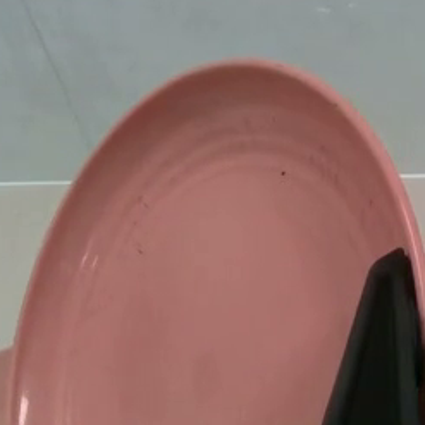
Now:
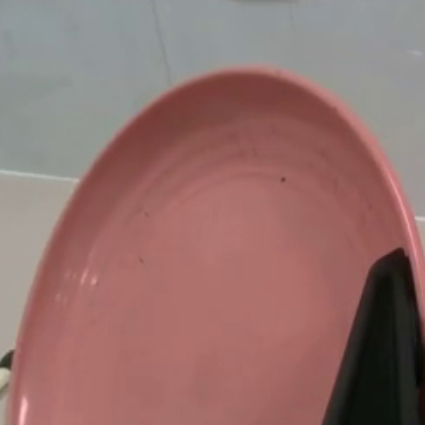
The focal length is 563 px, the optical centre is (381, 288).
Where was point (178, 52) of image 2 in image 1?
[55, 35]
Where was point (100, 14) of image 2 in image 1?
out of view
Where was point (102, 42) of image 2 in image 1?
out of view
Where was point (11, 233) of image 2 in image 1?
out of view
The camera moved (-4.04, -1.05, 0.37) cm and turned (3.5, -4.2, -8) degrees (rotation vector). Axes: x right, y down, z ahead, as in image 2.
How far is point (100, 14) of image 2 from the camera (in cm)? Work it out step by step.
Same point in image 1: out of view, so can't triangulate
Depth ≈ 72.0 cm
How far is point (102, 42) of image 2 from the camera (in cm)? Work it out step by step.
Same point in image 1: out of view, so can't triangulate
Depth ≈ 74.3 cm
